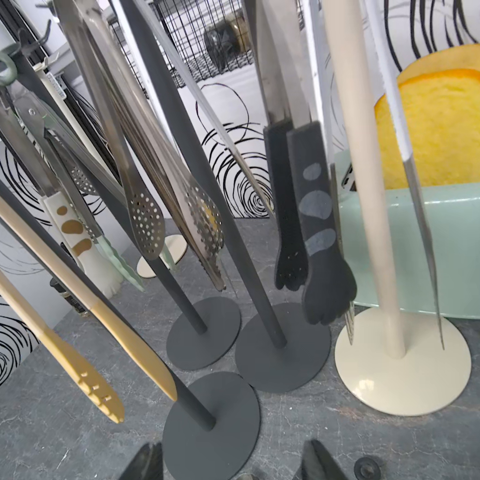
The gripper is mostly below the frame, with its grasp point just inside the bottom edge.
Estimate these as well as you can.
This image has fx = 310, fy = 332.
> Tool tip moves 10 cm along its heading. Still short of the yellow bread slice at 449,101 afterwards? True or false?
True.
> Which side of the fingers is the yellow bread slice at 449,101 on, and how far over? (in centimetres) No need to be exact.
Right: 19 cm.
